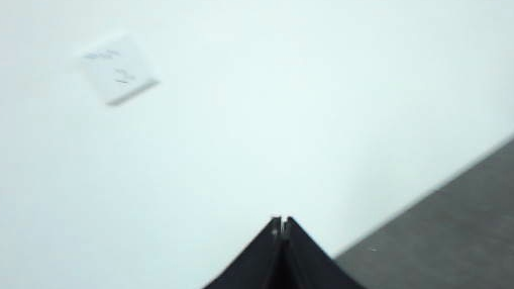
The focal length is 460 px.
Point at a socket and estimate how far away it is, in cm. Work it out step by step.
Position in the image: (116, 70)
Endpoints: (100, 42), (135, 96)
Apparent size = sqrt((135 - 100)^2 + (96 - 42)^2) = 64 px
True size: about 9.8 cm
Depth = focal length * true size / apparent size = 460 * 9.8 / 64 = 70.4 cm
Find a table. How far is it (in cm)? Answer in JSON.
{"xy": [497, 239], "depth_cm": 75.4}
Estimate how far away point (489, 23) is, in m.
0.94
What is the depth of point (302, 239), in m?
0.11
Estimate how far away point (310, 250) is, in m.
0.10
